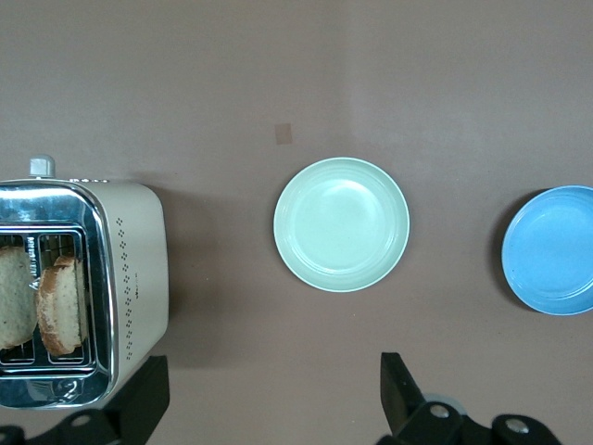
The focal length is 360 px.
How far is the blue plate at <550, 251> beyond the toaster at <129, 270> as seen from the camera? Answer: about 13.1 cm
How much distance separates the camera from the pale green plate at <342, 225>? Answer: about 54.1 cm
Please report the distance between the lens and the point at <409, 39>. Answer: about 51.9 cm
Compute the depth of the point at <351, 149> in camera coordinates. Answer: about 53.6 cm
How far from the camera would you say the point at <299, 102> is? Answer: about 52.7 cm
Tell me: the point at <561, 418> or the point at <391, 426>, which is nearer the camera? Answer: the point at <391, 426>
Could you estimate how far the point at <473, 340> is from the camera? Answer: about 56.9 cm
